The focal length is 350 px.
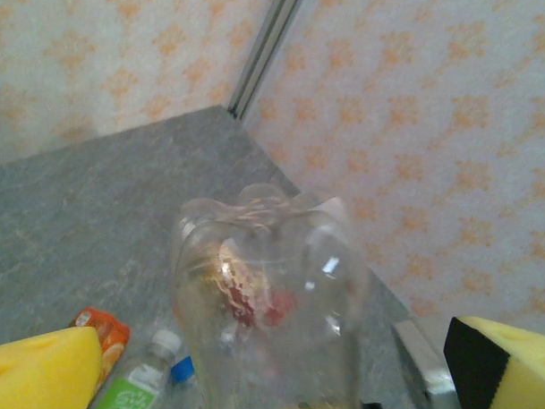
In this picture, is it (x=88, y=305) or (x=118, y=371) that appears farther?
(x=88, y=305)

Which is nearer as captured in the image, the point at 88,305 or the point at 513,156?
the point at 88,305

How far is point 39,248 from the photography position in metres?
0.422

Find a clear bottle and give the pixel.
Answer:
(267, 293)

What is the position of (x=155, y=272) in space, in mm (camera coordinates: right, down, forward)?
(-157, 91, 467)

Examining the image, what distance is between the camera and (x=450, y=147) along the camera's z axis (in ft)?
1.741

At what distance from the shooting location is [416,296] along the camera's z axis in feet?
2.206

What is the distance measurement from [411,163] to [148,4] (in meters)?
0.449

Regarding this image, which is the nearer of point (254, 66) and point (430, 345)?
point (430, 345)

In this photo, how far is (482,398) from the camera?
0.259 feet

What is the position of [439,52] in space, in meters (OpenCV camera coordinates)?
(0.233, -0.212, 0.490)

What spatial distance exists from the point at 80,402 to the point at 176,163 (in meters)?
0.528

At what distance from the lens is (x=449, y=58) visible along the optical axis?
1.591 ft

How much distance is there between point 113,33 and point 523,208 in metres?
0.601

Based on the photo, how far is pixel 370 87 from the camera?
1.882ft

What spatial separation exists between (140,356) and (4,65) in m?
0.343

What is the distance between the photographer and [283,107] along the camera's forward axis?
27.65 inches

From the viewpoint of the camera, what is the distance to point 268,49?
2.102 feet
